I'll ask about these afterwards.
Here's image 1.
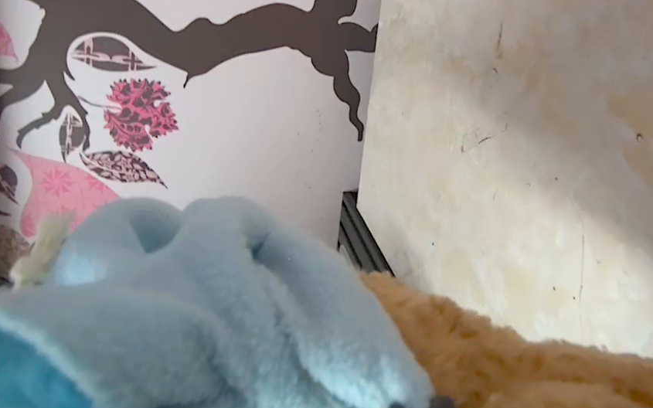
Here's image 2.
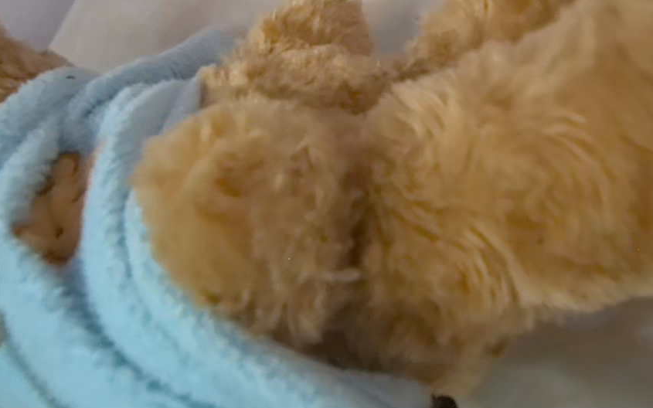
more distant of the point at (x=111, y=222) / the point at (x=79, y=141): point at (x=79, y=141)
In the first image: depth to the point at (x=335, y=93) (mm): 703
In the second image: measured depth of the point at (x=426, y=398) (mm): 96
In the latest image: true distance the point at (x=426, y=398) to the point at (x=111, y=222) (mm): 66
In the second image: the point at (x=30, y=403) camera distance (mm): 126
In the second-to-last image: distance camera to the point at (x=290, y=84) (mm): 690
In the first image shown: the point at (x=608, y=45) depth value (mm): 239
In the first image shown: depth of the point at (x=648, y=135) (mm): 217
